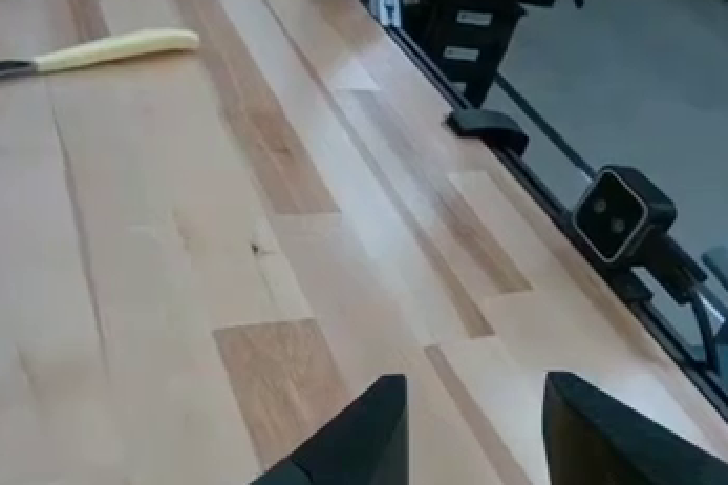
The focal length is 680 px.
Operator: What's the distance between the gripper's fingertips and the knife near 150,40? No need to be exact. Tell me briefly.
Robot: Distance from the fingertips to the knife near 150,40: 407 millimetres.
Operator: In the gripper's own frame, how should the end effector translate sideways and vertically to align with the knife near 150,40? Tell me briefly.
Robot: You'd move 184 millimetres left and 55 millimetres up.
